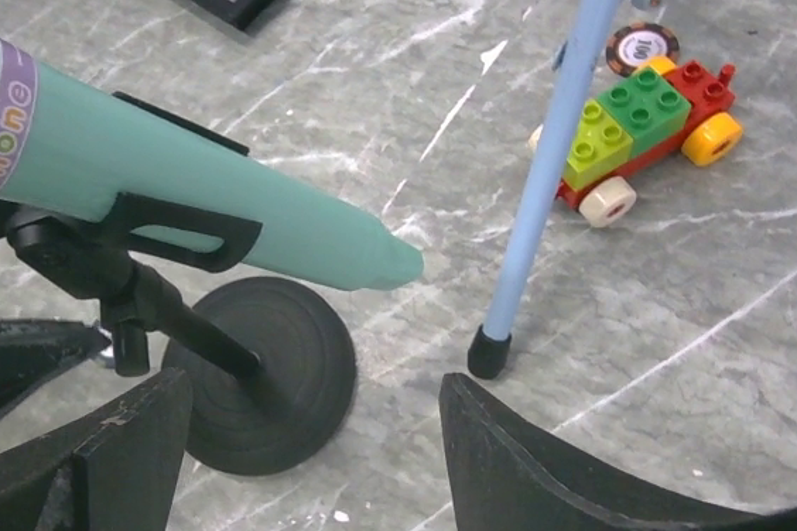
**Answer true or false: in the wrist camera view, the gripper is to the right of the small round chip at pixel (642, 41).**
false

**Between saying the small round chip at pixel (642, 41) is on the photo's right and saying it is on the photo's left, which is the mistake, the second or the first?**
the second

